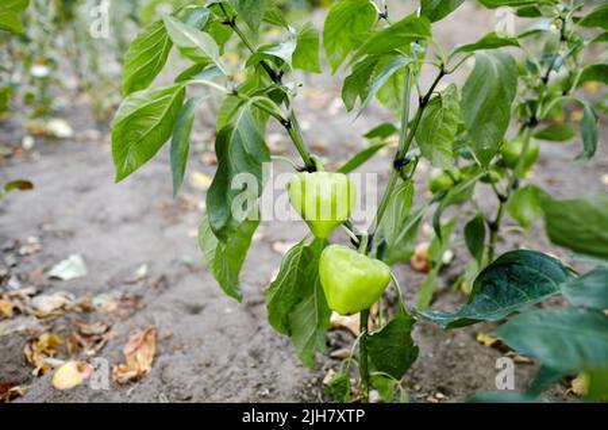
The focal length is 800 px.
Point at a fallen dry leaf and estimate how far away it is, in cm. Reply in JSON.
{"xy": [137, 356], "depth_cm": 98.5}
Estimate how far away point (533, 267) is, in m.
0.694
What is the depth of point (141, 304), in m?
1.104
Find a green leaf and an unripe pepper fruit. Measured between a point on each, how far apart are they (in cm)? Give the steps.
Green leaf: at (507, 288), depth ≈ 68.8 cm
Unripe pepper fruit: at (351, 279), depth ≈ 68.3 cm
Gap across the image ≈ 13.4 cm
Depth gap = 68.8 − 68.3 = 0.5 cm
Straight-line distance = √(gap across the image² + depth gap²) = √(13.4² + 0.5²) = 13.4 cm
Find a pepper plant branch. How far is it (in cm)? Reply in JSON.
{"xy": [526, 145], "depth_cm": 89.7}
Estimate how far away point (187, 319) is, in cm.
106.2
